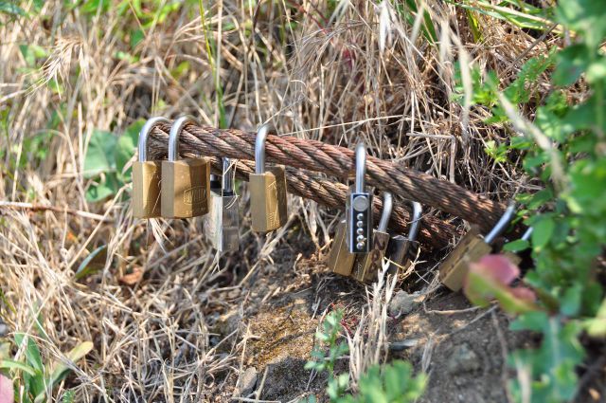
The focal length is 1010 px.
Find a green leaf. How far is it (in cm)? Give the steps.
Position in the image: (127, 148)
Edges: (119, 177), (136, 120)
Span in pixels = √((136 − 119)² + (177 − 120)²) = 59 px
Actual span ≈ 7.8 cm
Depth = focal length × actual span / span in pixels = 1010 × 7.8 / 59 = 133.5 cm
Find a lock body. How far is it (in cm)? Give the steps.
Position in the image: (268, 199)
Edges: (266, 231), (271, 167)
Span in pixels = √((271 − 266)² + (231 − 167)²) = 64 px
Actual span ≈ 6.3 cm
Depth = focal length × actual span / span in pixels = 1010 × 6.3 / 64 = 99.4 cm
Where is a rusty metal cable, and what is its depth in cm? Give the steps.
Position in the image: (337, 167)
Edges: (155, 127), (502, 210)
Span in pixels = √((502 − 155)² + (210 − 127)²) = 357 px
Actual span ≈ 34.3 cm
Depth = focal length × actual span / span in pixels = 1010 × 34.3 / 357 = 97.0 cm
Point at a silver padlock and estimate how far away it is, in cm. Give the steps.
Position in the image: (359, 209)
Edges: (358, 252), (361, 141)
Span in pixels = √((361 − 358)² + (252 − 141)²) = 111 px
Actual span ≈ 10.4 cm
Depth = focal length × actual span / span in pixels = 1010 × 10.4 / 111 = 94.6 cm
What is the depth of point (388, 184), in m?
0.965
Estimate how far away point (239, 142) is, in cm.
99.7
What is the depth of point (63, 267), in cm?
128.7
